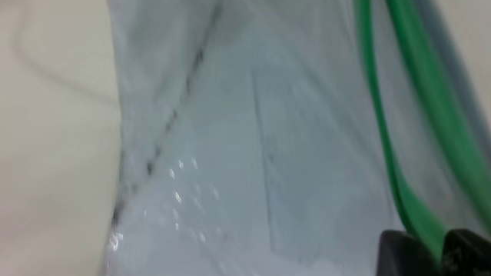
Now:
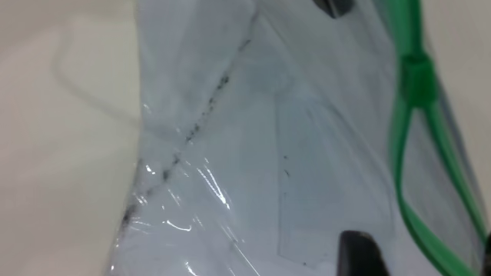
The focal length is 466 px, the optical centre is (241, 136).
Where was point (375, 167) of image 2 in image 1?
[356, 123]
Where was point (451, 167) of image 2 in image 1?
[435, 117]
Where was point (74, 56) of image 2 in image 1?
[33, 35]
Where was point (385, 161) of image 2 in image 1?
[366, 117]
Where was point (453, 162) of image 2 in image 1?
[437, 111]
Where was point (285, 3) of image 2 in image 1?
out of view
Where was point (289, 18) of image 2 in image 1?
out of view
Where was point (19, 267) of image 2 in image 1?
out of view
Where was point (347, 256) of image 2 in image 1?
on the gripper
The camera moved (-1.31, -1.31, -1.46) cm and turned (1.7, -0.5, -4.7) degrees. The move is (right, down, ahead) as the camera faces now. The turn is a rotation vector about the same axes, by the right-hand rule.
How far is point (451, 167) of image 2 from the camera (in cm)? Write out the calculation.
In image 1: (435, 117)
Lens distortion: small
With the camera's turn undone = (435, 117) rotated by (-1.7, 0.5, 4.7) degrees = (440, 147)
Shift in y = 147 - 167 = -20 px
Pixels from centre = 147 - 136 = 11 px
Depth = (focal length · move down - pixels from centre · move ahead) / shift = (466 · (-1.31) - 11 · (-1.46)) / (-20) = (-610.46 - (-16.06)) / (-20) = -594.4 / (-20) = 29.7 cm
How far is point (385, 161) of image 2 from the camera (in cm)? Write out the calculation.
In image 1: (366, 117)
Lens distortion: small
With the camera's turn undone = (366, 117) rotated by (-1.7, 0.5, 4.7) degrees = (371, 141)
Shift in y = 141 - 161 = -20 px
Pixels from centre = 141 - 136 = 5 px
Depth = (focal length · move down - pixels from centre · move ahead) / shift = (466 · (-1.31) - 5 · (-1.46)) / (-20) = (-610.46 - (-7.3)) / (-20) = -603.16 / (-20) = 30.2 cm
